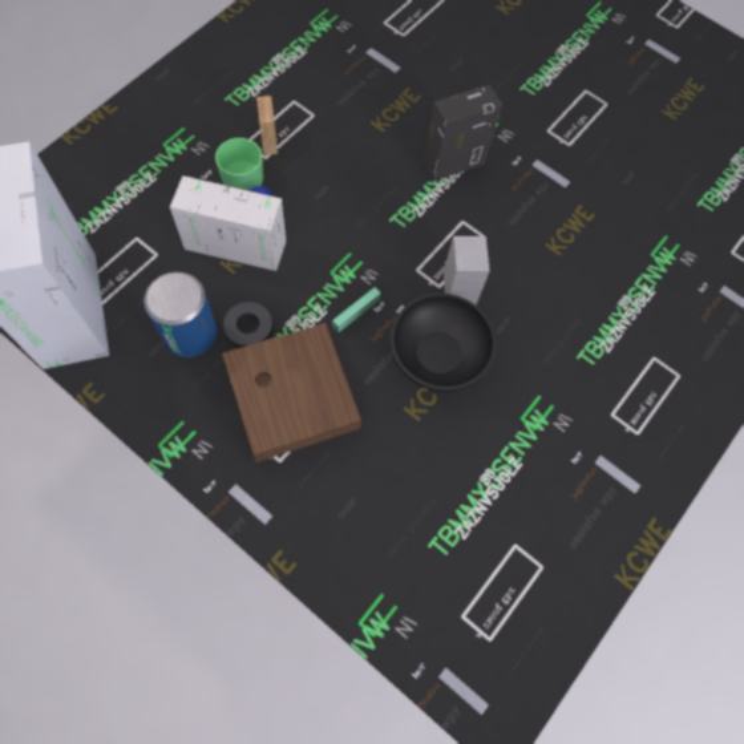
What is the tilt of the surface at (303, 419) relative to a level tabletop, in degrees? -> ~0°
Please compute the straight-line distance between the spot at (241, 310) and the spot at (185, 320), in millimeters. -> ~120mm
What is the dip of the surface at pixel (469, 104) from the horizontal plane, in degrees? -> ~0°
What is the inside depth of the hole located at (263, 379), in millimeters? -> ~12mm
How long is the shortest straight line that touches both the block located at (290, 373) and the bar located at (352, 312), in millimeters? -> ~16mm
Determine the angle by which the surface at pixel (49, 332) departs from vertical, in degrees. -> ~0°
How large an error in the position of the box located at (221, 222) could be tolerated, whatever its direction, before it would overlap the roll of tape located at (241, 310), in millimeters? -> ~66mm
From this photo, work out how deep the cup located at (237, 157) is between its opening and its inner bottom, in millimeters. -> ~46mm
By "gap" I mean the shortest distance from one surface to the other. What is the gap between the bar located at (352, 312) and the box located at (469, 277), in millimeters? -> ~95mm
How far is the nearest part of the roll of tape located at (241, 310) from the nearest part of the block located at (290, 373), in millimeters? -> ~8mm
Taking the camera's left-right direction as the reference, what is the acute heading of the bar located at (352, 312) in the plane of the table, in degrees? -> ~43°
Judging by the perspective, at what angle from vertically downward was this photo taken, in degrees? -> ~22°
